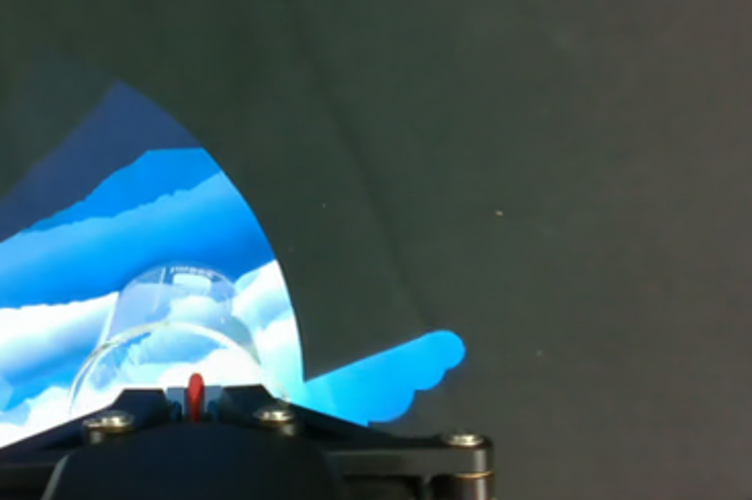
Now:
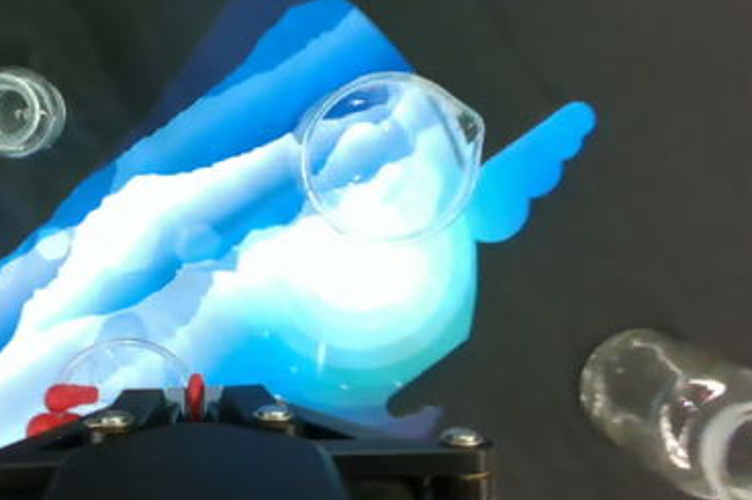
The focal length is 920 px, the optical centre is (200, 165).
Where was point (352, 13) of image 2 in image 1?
[217, 175]
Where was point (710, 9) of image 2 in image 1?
[633, 262]
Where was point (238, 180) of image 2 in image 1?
[45, 334]
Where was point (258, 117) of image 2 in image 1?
[84, 266]
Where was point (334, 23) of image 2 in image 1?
[193, 182]
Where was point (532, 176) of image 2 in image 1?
[380, 399]
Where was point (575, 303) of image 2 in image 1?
out of view
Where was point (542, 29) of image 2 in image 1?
[432, 241]
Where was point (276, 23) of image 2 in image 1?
[127, 165]
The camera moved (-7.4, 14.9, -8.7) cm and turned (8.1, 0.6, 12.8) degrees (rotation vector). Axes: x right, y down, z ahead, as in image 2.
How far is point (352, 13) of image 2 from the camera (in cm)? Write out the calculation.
In image 1: (217, 175)
Lens distortion: small
Without the rotation = (217, 175) rotated by (-8.1, -0.6, -12.8) degrees = (224, 302)
Parallax in y = 302 − 13 = 289 px
Pixels from centre = 302 − 165 = 137 px
Depth = (focal length × move down − pixels from centre × move ahead) ÷ parallax = (920 × 14.9 − 137 × (-8.7)) ÷ 289 = (13708 − (-1191.9)) ÷ 289 = 14899.9 ÷ 289 = 51.6 cm
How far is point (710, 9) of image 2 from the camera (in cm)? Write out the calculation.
In image 1: (633, 262)
Lens distortion: small
Without the rotation = (633, 262) rotated by (-8.1, -0.6, -12.8) degrees = (654, 295)
Parallax in y = 295 − 9 = 286 px
Pixels from centre = 295 − 165 = 130 px
Depth = (focal length × move down − pixels from centre × move ahead) ÷ parallax = (920 × 14.9 − 130 × (-8.7)) ÷ 286 = (13708 − (-1131)) ÷ 286 = 14839 ÷ 286 = 51.9 cm
